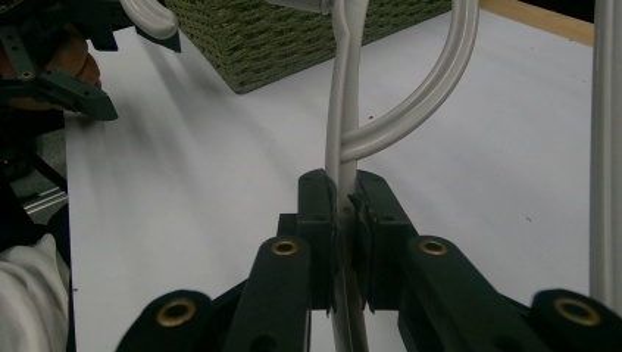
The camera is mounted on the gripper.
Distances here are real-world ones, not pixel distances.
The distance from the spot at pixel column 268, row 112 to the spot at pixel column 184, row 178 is 4.0 inches.
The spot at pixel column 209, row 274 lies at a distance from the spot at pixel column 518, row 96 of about 11.7 inches.
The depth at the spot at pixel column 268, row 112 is 12.1 inches.
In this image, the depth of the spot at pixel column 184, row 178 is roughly 10.3 inches.
